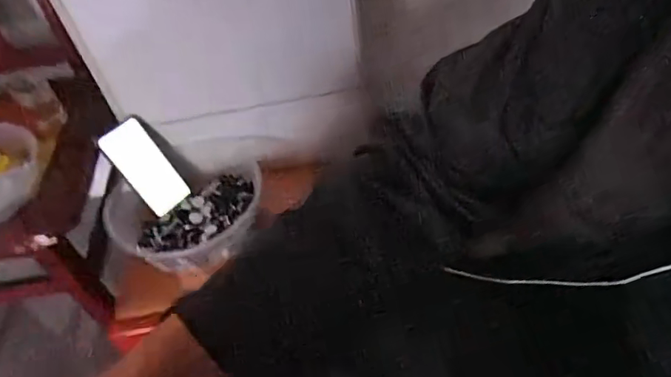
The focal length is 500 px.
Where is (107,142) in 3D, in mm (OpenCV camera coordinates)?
(-347, -70, 773)

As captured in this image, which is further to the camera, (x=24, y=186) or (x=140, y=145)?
(x=140, y=145)

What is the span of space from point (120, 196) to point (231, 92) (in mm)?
239

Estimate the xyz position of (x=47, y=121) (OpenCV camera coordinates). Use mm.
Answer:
(-429, -99, 761)

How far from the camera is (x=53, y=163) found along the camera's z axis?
0.734 metres

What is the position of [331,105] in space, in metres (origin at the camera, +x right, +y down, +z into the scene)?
(-0.007, -0.146, 0.876)

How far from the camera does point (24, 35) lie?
2.851 feet

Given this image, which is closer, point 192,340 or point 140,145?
point 192,340

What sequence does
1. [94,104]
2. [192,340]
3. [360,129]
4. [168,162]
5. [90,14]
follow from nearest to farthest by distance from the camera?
[192,340] < [90,14] < [94,104] < [168,162] < [360,129]

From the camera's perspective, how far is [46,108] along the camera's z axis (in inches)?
29.76

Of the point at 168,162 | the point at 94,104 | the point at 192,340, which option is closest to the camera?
the point at 192,340

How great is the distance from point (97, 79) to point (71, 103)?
0.061 metres

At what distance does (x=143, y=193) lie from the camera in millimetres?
817

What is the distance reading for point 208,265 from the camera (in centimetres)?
74.8

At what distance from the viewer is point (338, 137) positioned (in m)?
0.947

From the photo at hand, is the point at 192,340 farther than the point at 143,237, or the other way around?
the point at 143,237

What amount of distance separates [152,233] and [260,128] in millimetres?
249

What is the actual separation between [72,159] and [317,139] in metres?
0.400

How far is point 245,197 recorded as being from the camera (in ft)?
2.640

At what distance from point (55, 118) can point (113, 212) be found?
163 millimetres

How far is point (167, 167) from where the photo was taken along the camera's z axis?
33.06 inches

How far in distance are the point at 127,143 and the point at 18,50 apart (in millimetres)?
304

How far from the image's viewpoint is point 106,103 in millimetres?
769
